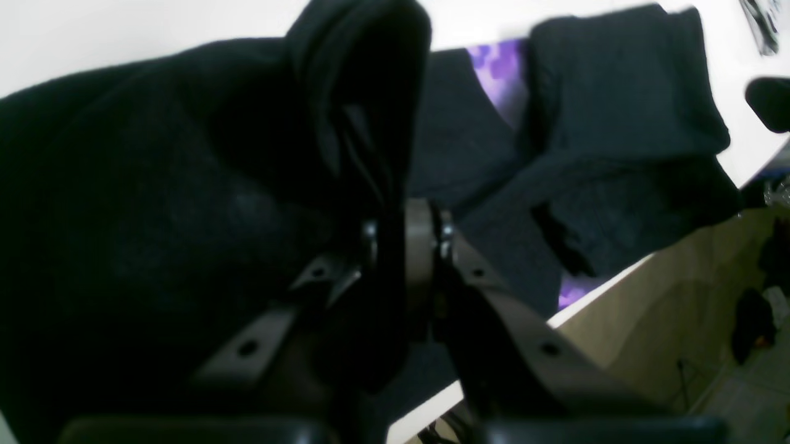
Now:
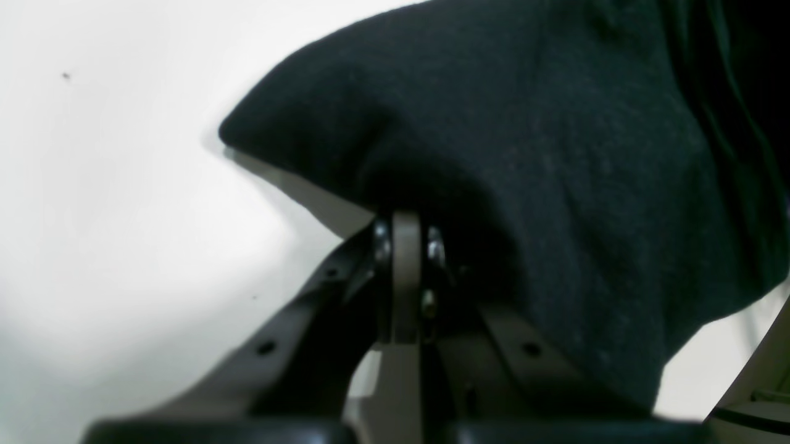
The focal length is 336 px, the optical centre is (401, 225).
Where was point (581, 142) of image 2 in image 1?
[464, 132]
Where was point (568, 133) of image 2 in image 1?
[456, 125]
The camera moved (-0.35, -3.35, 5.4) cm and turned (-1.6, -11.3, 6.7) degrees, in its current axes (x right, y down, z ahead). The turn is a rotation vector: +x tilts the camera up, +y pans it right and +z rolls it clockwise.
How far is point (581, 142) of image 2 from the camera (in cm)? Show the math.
Match in image 1: (464, 132)
Lens distortion: small
Without the rotation = (464, 132) rotated by (1.6, 11.3, -6.7) degrees = (524, 105)
Disparity in x = 524 - 581 = -57 px
Pixels from centre = 524 - 401 = 123 px
Depth = (focal length · move right - pixels from centre · move ahead) / disparity = (336 · (-0.35) - 123 · 5.4) / (-57) = (-117.6 - 664.2) / (-57) = -781.8 / (-57) = 13.7 cm
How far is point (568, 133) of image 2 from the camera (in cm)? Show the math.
Match in image 1: (456, 125)
Lens distortion: small
Without the rotation = (456, 125) rotated by (1.6, 11.3, -6.7) degrees = (514, 99)
Disparity in x = 514 - 568 = -54 px
Pixels from centre = 514 - 401 = 113 px
Depth = (focal length · move right - pixels from centre · move ahead) / disparity = (336 · (-0.35) - 113 · 5.4) / (-54) = (-117.6 - 610.2) / (-54) = -727.8 / (-54) = 13.5 cm
